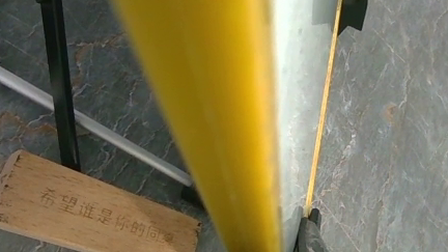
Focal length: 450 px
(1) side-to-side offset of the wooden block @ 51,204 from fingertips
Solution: left by 7.7 cm
